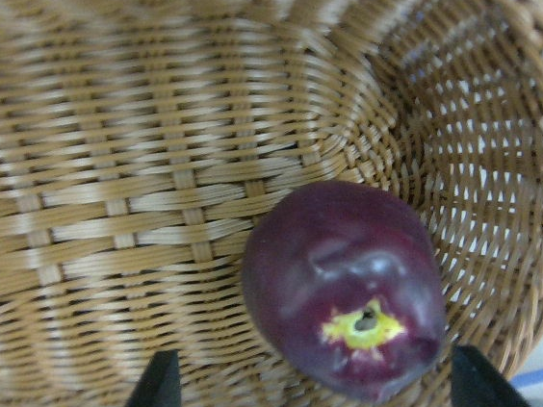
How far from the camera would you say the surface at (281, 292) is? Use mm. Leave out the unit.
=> 158
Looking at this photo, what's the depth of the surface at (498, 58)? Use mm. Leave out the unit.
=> 170
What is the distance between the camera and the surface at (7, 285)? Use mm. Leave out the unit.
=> 198
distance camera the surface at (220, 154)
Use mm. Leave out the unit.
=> 202
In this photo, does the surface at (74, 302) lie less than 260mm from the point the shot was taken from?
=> yes
